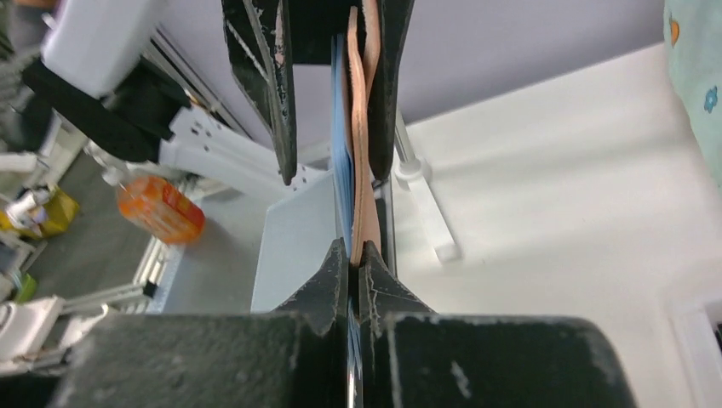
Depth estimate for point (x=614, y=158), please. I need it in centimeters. 49.8 cm.
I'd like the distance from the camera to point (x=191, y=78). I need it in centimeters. 66.8 cm.
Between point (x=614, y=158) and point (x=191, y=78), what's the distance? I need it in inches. 27.4 in.
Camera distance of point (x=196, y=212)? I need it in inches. 30.5 in.
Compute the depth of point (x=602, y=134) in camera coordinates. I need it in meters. 0.527 m.
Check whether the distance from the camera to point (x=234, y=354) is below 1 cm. No.
